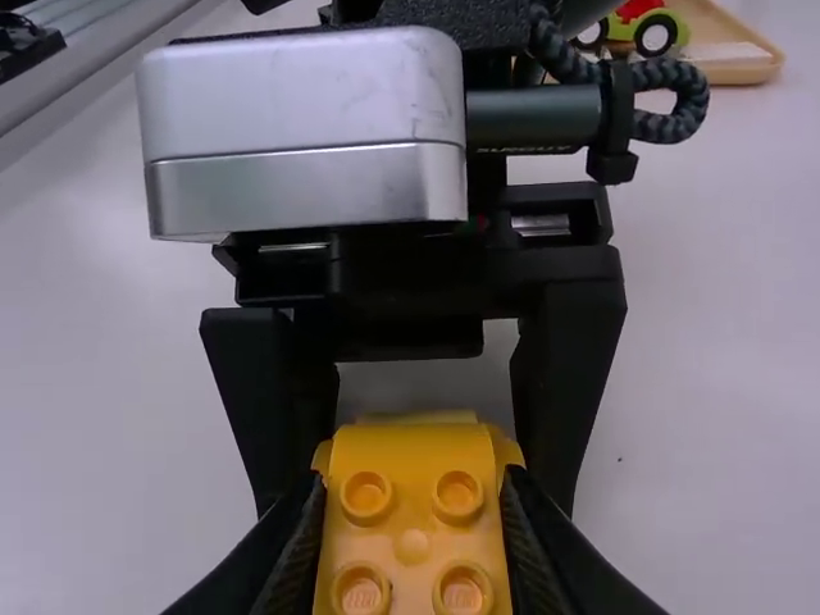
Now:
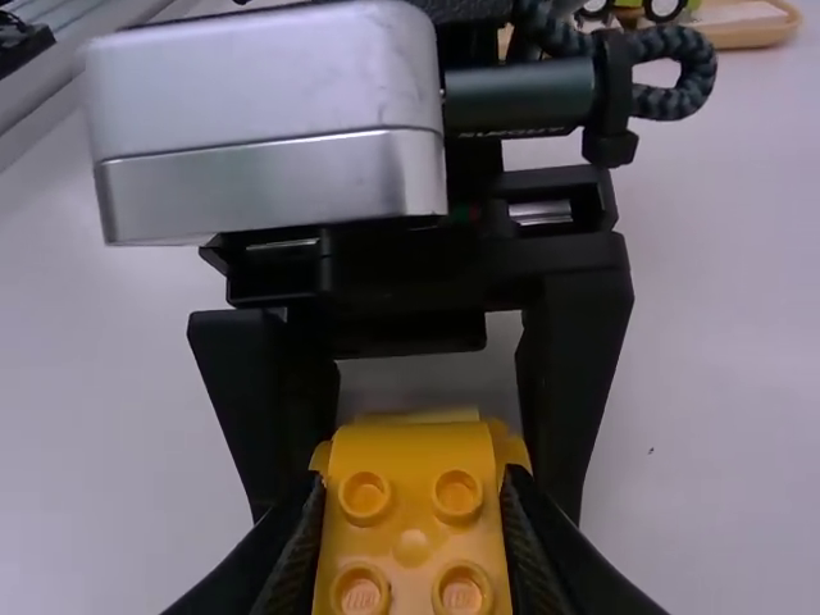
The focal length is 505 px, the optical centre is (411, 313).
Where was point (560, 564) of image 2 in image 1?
on the gripper
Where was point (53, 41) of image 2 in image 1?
[63, 45]
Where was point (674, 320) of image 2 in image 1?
[664, 334]
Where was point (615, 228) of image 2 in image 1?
[610, 242]
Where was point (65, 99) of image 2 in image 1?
[72, 101]
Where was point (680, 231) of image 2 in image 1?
[671, 250]
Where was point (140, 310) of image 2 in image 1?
[139, 306]
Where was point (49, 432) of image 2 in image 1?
[42, 422]
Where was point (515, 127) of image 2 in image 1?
moved
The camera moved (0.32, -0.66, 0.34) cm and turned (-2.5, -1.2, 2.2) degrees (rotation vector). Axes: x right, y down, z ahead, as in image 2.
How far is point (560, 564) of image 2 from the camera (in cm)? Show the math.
Same point in image 1: it moves with the camera, so can't triangulate
Depth: about 6.0 cm
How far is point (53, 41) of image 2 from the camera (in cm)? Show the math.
Same point in image 1: (63, 45)
Lens distortion: small
Without the rotation = (63, 45) rotated by (2.5, 1.2, -2.2) degrees = (60, 34)
Shift in x = 60 - 53 = 7 px, too small to triangulate
Depth: about 36.0 cm
